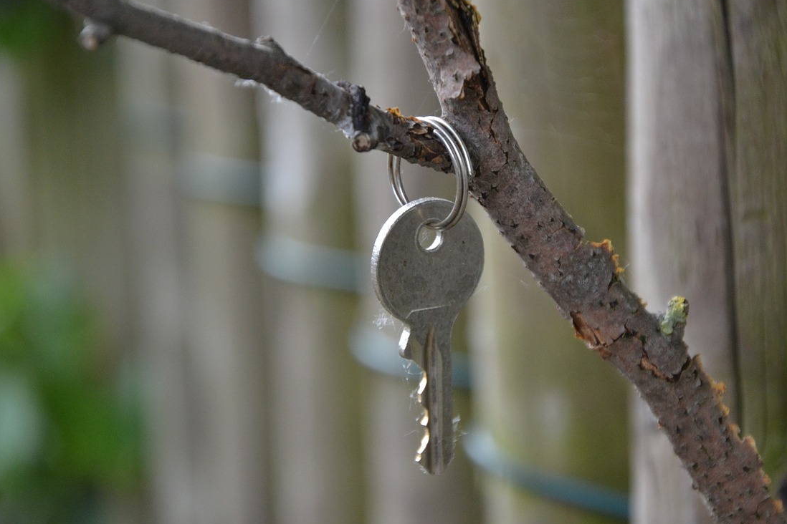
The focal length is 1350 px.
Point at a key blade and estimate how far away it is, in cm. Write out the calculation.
Position in the image: (435, 406)
Edge pixels: (435, 329), (436, 472)
Size in the image = √((436 − 435)² + (472 − 329)²) = 143 px
Actual size ≈ 2.8 cm
Depth = focal length × actual size / size in the image = 1350 × 2.8 / 143 = 26.4 cm
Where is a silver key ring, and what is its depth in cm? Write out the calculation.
Position in the image: (456, 166)
Edge pixels: (439, 229), (440, 118)
Size in the image = √((440 − 439)² + (229 − 118)²) = 111 px
Actual size ≈ 2.0 cm
Depth = focal length × actual size / size in the image = 1350 × 2.0 / 111 = 24.3 cm
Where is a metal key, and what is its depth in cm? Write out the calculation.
Position in the image: (429, 308)
Edge pixels: (423, 198), (438, 473)
Size in the image = √((438 − 423)² + (473 − 198)²) = 275 px
Actual size ≈ 5.3 cm
Depth = focal length × actual size / size in the image = 1350 × 5.3 / 275 = 26.0 cm
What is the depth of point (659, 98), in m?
0.315
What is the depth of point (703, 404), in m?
0.262
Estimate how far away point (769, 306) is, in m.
0.309
